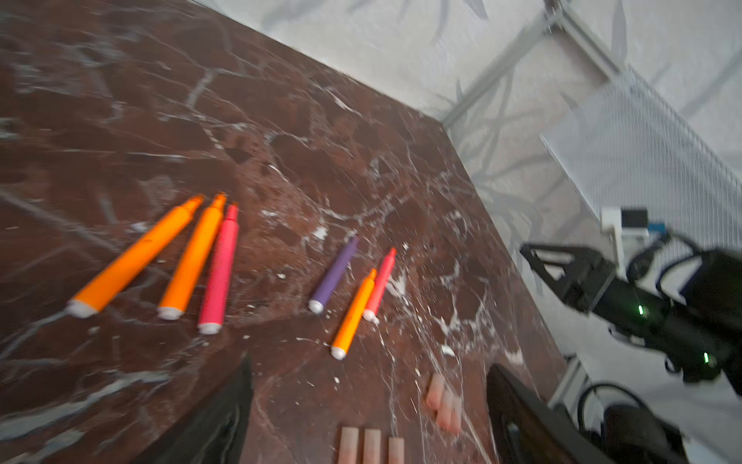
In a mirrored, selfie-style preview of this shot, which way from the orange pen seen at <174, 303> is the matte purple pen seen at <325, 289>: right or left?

left

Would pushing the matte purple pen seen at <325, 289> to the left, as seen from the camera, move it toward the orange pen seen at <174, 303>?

yes

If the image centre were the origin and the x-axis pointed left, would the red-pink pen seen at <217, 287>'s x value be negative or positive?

positive

